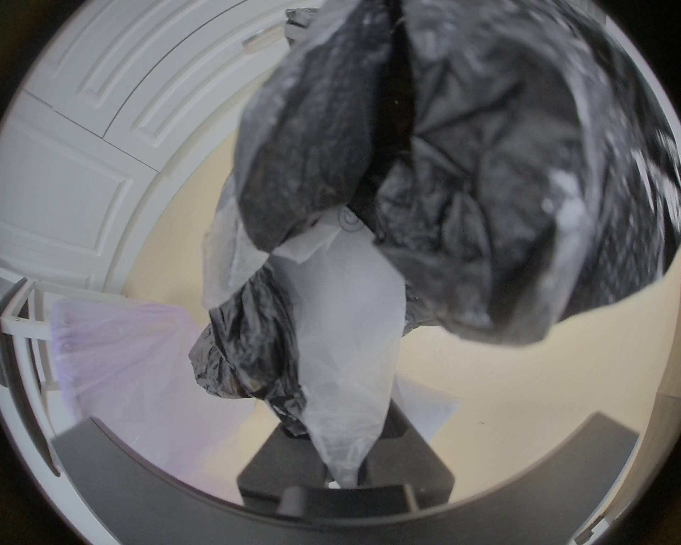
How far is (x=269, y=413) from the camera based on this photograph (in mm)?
229

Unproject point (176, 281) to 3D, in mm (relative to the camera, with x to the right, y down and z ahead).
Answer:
(-371, 21, 326)

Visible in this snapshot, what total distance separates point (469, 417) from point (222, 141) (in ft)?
2.458

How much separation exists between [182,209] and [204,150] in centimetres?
16.8

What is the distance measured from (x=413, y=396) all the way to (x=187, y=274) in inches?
17.91

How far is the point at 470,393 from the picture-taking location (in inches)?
6.81

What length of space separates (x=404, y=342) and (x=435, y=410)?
9.2 cm

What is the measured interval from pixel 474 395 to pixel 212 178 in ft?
2.055

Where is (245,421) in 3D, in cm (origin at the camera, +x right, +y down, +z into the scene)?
(-16.3, 25.4, 23.7)

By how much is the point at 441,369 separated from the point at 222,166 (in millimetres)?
560

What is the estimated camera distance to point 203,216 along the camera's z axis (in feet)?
1.083

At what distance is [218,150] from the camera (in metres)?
0.365

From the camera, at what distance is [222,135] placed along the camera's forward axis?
1.167 ft

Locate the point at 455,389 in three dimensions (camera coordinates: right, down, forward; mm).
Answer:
(141, 142, 179)

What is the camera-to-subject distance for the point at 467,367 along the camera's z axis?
18.0 centimetres

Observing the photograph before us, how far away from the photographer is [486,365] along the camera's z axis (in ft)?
0.570

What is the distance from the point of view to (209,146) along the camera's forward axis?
0.359m

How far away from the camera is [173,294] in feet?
1.057
